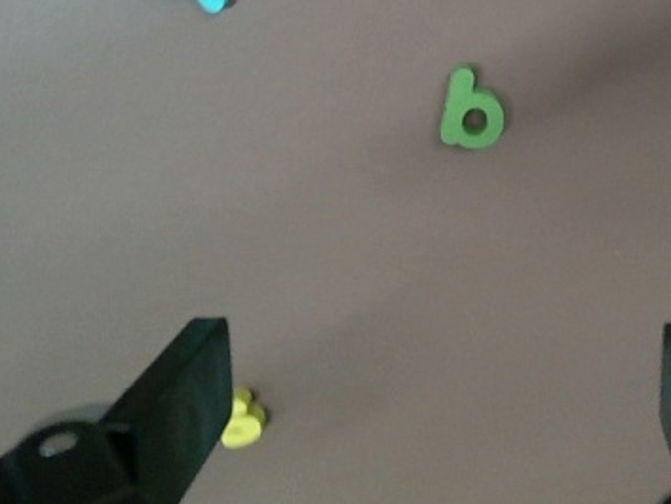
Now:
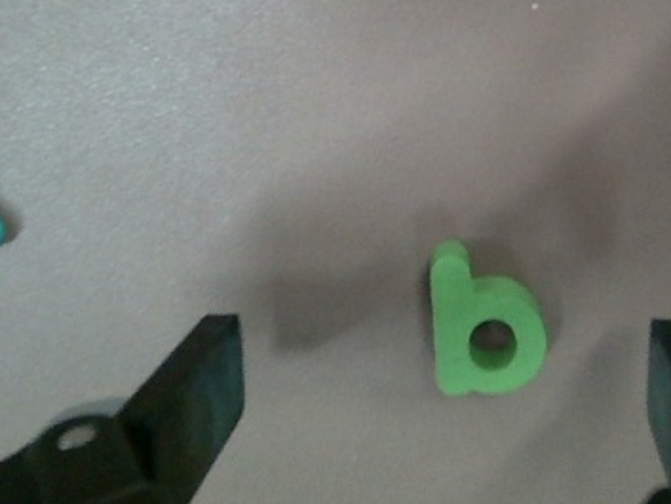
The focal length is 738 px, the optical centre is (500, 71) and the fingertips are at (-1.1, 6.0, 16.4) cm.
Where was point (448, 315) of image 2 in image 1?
[454, 103]
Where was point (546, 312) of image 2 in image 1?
[508, 110]
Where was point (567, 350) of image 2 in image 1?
[513, 134]
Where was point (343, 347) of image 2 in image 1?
[391, 107]
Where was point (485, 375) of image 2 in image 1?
[467, 137]
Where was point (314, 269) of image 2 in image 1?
[385, 63]
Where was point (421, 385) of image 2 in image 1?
[431, 135]
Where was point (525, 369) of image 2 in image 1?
[489, 138]
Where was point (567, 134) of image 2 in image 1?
[541, 21]
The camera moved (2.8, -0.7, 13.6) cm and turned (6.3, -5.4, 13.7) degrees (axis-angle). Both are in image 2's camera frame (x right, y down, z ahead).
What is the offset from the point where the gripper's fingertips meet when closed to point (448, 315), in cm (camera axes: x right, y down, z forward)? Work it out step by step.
In image 1: (454, 103)
Lens distortion: small
With the camera's turn undone = (454, 103) rotated by (-6.3, 5.4, -13.7) degrees = (542, 186)
Shift in y = 186 - 315 = -129 px
Pixels from centre = 186 - 71 = 115 px
Depth = (focal length * move down - pixels from centre * move ahead) / shift = (738 * (-0.7) - 115 * 13.6) / (-129) = (-516.6 - 1564) / (-129) = -2080.6 / (-129) = 16.1 cm
Right of the camera = (x - centre x) * depth / focal length = (448 - 500) * 16.1 / 738 = -1.1 cm
Down from the camera = (y - centre y) * depth / focal length = (315 - 71) * 16.1 / 738 = 5.3 cm
Offset = (right, down, depth) - fingertips = (-1.1, 5.3, 16.1) - (-1.1, 6.0, 16.4) = (0.0, -0.7, -0.3) cm
Would closing now pinch that exact spot? yes
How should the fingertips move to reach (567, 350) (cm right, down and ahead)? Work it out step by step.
In image 1: (513, 134)
Lens distortion: small
With the camera's turn undone = (513, 134) rotated by (-6.3, 5.4, -13.7) degrees = (608, 203)
Shift in y = 203 - 350 = -147 px
Pixels from centre = 203 - 71 = 132 px
Depth = (focal length * move down - pixels from centre * move ahead) / shift = (738 * (-0.7) - 132 * 13.6) / (-147) = (-516.6 - 1795.2) / (-147) = -2311.8 / (-147) = 15.7 cm
Right of the camera = (x - centre x) * depth / focal length = (567 - 500) * 15.7 / 738 = 1.4 cm
Down from the camera = (y - centre y) * depth / focal length = (350 - 71) * 15.7 / 738 = 5.9 cm
Offset = (right, down, depth) - fingertips = (1.4, 5.9, 15.7) - (-1.1, 6.0, 16.4) = (2.5, -0.1, -0.7) cm
Would closing now pinch that exact spot? maybe
